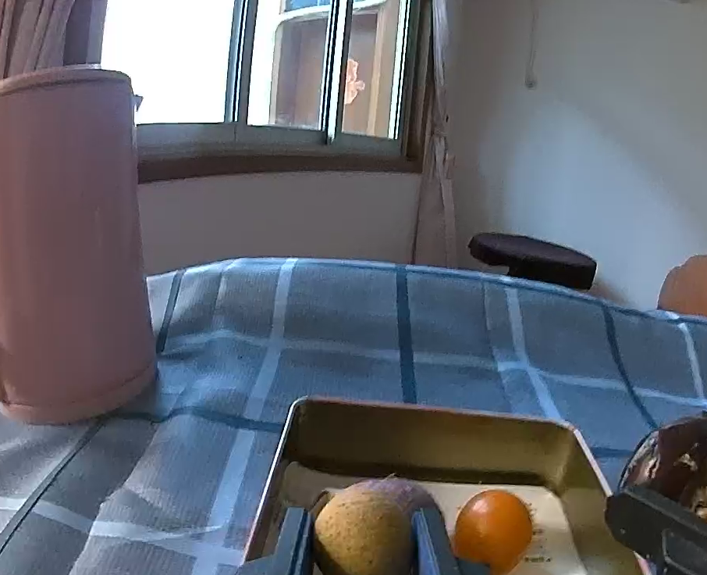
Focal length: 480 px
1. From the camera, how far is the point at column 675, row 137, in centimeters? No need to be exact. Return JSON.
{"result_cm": 199}
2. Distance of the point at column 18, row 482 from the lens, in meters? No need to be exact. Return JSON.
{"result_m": 0.20}
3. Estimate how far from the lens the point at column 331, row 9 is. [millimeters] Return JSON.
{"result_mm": 1717}
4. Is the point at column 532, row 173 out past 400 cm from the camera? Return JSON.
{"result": false}
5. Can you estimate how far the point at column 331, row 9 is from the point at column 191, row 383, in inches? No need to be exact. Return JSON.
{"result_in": 73}
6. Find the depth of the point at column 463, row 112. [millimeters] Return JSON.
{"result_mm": 2578}
